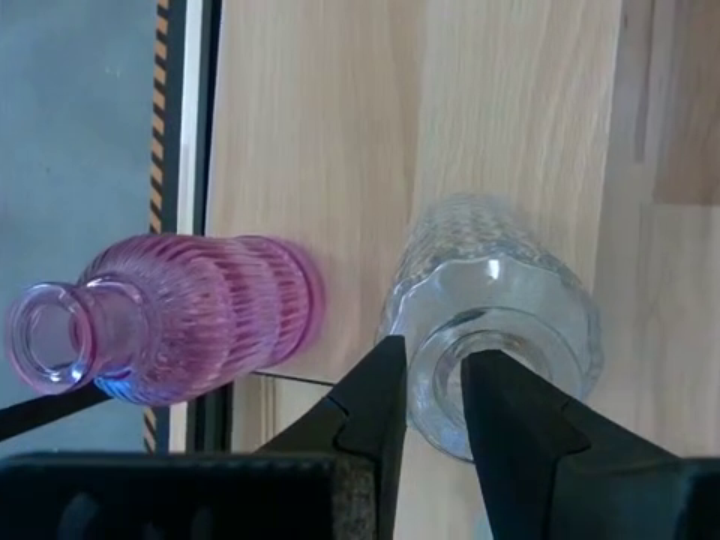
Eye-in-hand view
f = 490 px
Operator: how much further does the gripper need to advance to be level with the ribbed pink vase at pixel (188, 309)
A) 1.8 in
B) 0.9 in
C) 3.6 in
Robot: A)
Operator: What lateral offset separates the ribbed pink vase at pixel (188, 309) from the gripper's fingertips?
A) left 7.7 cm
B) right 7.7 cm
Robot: A)
